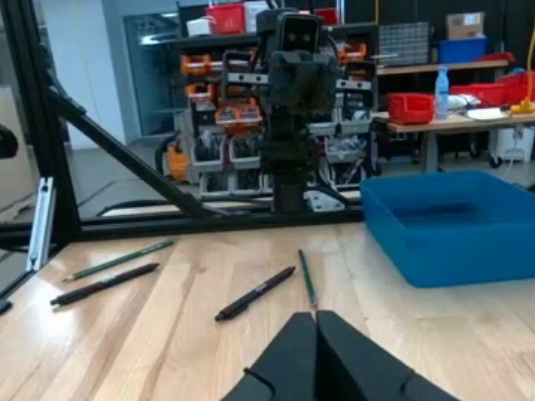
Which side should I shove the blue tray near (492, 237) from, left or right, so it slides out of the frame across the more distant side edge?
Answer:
right
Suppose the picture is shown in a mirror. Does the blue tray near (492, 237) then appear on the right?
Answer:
no
